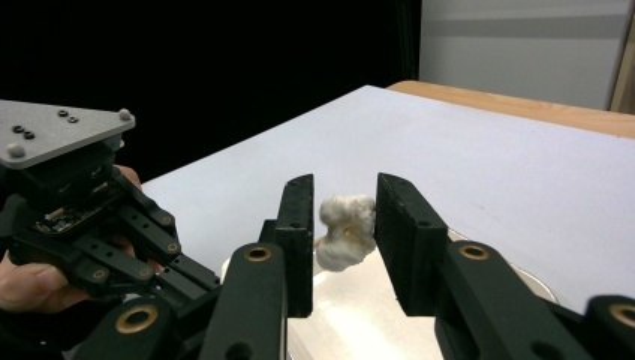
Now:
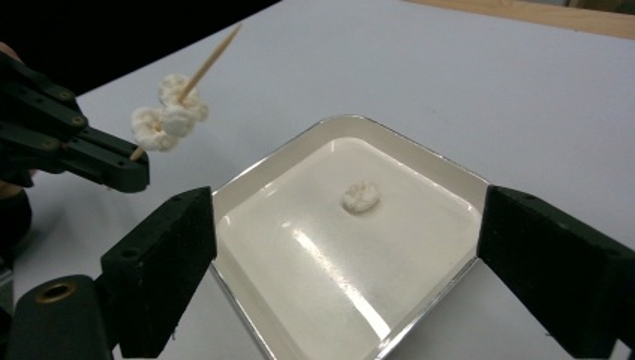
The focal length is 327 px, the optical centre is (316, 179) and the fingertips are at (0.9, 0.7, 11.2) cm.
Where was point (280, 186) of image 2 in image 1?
[329, 276]
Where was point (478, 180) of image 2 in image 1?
[539, 284]
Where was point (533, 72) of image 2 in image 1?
[580, 174]
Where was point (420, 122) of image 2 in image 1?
[469, 217]
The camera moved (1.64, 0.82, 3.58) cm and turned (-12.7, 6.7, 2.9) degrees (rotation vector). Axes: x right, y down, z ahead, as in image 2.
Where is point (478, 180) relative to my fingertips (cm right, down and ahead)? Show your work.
Same point in image 1: (539, 284)
Lens distortion: small, but the point shifts too little to triangulate reliably
Estimated depth: about 18.9 cm
Right of the camera = (x - centre x) * depth / focal length = (478 - 316) * 18.9 / 327 = 9.4 cm
Down from the camera = (y - centre y) * depth / focal length = (180 - 179) * 18.9 / 327 = 0.1 cm
Offset = (right, down, depth) - fingertips = (9.4, 0.1, 18.9) - (0.9, 0.7, 11.2) = (8.5, -0.6, 7.7) cm
If I closed now, would that point be between the fingertips? no
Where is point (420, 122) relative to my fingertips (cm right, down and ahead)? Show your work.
Same point in image 1: (469, 217)
Lens distortion: small
Corrected for the turn = (469, 217) rotated by (12.7, -6.7, -2.9) degrees = (425, 138)
Disparity in y = 138 - 122 = 16 px
Pixels from centre = 138 - 179 = -41 px
Depth = (focal length * move down - pixels from centre * move ahead) / disparity = (327 * 0.82 - (-41) * 3.58) / 16 = (268.14 - (-146.78)) / 16 = 414.92 / 16 = 25.9 cm
Right of the camera = (x - centre x) * depth / focal length = (420 - 316) * 25.9 / 327 = 8.2 cm
Down from the camera = (y - centre y) * depth / focal length = (122 - 179) * 25.9 / 327 = -4.5 cm
Offset = (right, down, depth) - fingertips = (8.2, -4.5, 25.9) - (0.9, 0.7, 11.2) = (7.3, -5.2, 14.7) cm
If I closed now, would that point be between the fingertips? no
